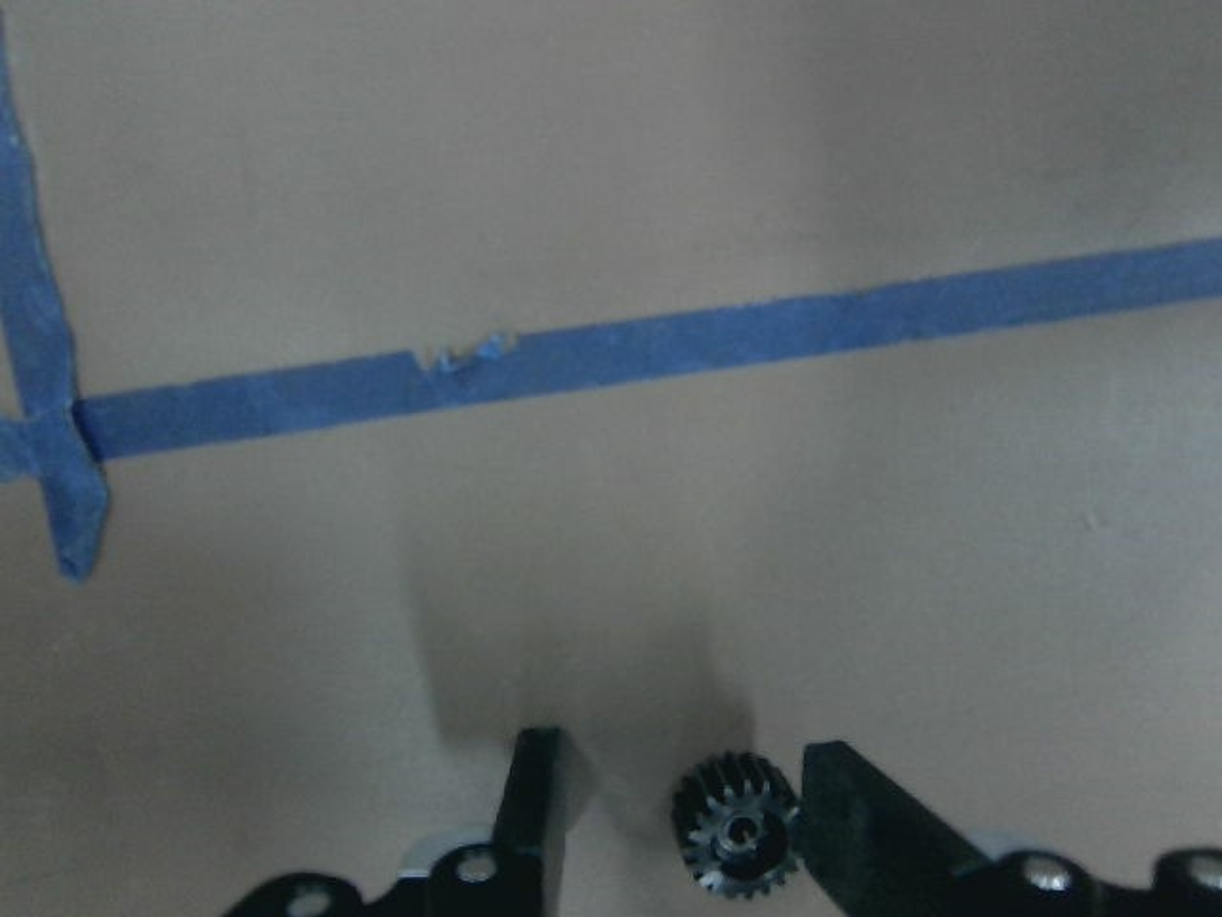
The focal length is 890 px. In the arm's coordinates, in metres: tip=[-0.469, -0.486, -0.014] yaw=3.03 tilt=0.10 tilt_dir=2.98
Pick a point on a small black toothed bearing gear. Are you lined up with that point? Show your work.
Small black toothed bearing gear: at (736, 837)
Where the gripper would land: (684, 779)
Offset right in the picture ~ 0.008 m
Offset up in the picture ~ -0.005 m
Picture right, in the arm's axes = (cos(yaw), sin(yaw)) = (cos(3.03), sin(3.03)) = (-0.994, 0.111)
Picture up, in the arm's axes = (-sin(yaw), cos(yaw)) = (-0.111, -0.994)
Move = offset right * picture right + offset up * picture up = 0.008 * (-0.994, 0.111) + (-0.005) * (-0.111, -0.994) = (-0.007, 0.006) m
New position = tip + move = (-0.469, -0.486) + (-0.007, 0.006) = (-0.476, -0.480) m
Length of the move = sqrt((-0.007)**2 + 0.006**2) = 0.009 m
Lined up (within 0.02 m)? 0.009 < 0.02, so yes
